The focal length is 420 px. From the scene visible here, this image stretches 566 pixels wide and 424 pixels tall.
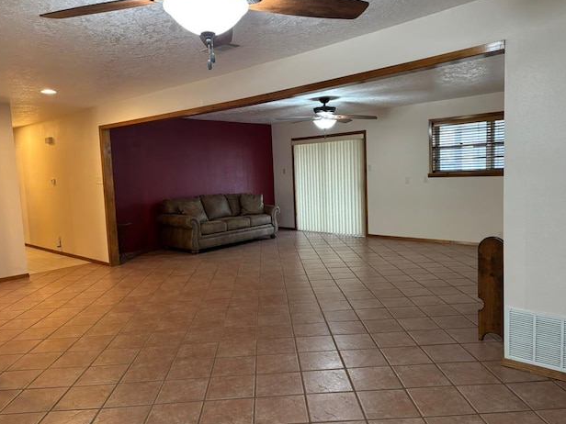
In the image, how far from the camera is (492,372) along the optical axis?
8.69 ft

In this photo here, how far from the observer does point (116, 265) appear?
6.09 meters

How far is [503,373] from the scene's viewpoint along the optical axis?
262cm

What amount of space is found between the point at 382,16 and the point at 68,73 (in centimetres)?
294

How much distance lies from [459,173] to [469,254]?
1.39m

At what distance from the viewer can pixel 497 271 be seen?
3015mm

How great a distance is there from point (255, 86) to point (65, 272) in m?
3.99

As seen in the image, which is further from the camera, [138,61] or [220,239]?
[220,239]

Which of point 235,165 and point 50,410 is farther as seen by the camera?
point 235,165

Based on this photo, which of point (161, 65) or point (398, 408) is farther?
point (161, 65)

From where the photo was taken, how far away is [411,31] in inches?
115

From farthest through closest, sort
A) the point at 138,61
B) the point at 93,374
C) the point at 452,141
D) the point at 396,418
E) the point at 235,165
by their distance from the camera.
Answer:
the point at 235,165
the point at 452,141
the point at 138,61
the point at 93,374
the point at 396,418

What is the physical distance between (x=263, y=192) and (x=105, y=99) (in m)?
4.41

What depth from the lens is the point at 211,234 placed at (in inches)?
270

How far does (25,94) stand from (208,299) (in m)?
3.19

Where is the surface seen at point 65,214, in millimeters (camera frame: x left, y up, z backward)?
(3606, -38, -6886)

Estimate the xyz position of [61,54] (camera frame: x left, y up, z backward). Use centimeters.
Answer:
(178, 126, -332)

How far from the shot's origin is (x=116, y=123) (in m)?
5.59

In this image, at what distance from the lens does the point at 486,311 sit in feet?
10.2

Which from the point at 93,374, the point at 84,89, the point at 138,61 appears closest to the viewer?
the point at 93,374

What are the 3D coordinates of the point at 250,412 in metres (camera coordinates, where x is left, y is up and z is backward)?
(0.18, -1.11, -2.30)

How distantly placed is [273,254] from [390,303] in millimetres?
2741

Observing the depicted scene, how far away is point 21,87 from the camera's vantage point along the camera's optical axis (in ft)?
14.6
